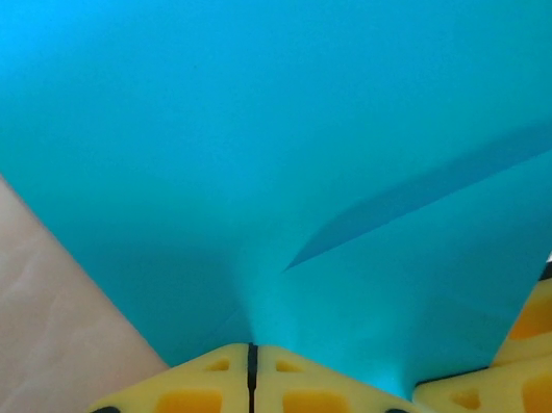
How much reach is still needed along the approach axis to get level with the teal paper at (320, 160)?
Around 2.2 centimeters
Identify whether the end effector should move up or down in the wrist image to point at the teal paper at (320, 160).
Up
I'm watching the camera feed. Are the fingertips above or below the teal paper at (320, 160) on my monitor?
Below
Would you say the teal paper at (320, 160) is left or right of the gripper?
Right
